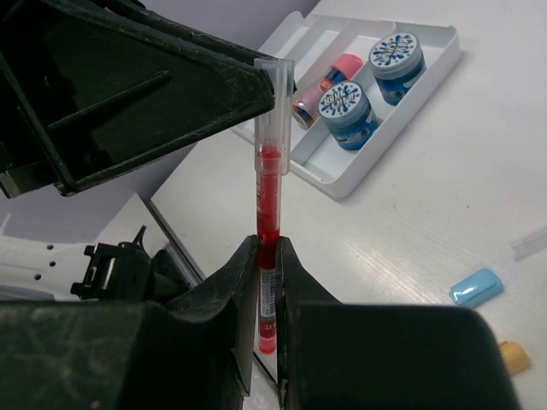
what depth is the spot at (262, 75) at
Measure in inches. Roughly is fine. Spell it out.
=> four inches
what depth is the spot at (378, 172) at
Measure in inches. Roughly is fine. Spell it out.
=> seventeen inches
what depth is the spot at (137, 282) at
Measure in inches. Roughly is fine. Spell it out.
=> sixteen inches
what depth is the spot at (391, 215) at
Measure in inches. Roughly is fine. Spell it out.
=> sixteen inches
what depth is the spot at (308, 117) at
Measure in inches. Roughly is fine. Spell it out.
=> twenty inches
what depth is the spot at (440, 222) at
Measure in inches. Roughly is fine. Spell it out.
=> fourteen inches
